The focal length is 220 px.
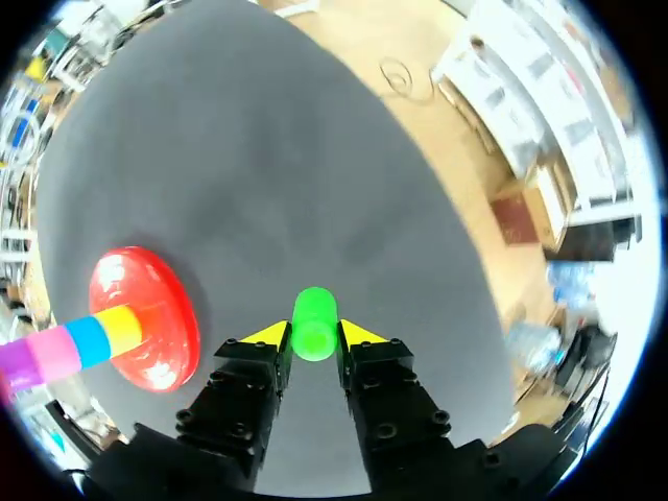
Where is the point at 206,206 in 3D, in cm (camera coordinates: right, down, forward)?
(-11.0, -3.6, 18.7)

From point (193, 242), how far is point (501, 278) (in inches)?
57.32

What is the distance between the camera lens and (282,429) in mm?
189

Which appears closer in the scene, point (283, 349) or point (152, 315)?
point (283, 349)

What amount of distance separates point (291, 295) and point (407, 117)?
1118 millimetres

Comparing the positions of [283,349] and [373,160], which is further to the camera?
[373,160]

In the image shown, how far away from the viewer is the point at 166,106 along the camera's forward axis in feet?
0.602

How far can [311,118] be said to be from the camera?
189mm

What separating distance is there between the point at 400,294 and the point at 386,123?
167 millimetres

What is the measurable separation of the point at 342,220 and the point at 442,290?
0.121m

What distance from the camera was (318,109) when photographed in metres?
0.189

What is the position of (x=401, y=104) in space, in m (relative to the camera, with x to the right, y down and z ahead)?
(0.413, -0.729, 0.933)

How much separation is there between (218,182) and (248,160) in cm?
3.6

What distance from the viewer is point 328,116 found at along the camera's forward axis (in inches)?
7.44

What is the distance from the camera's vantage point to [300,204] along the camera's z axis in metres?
0.190

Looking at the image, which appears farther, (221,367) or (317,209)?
(317,209)

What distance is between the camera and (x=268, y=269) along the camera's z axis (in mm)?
189

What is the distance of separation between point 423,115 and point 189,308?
1.257 meters

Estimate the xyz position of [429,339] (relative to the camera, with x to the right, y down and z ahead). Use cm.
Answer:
(11.0, 9.8, 19.3)

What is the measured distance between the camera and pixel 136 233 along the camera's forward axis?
0.602 feet

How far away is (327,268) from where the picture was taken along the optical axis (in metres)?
0.191
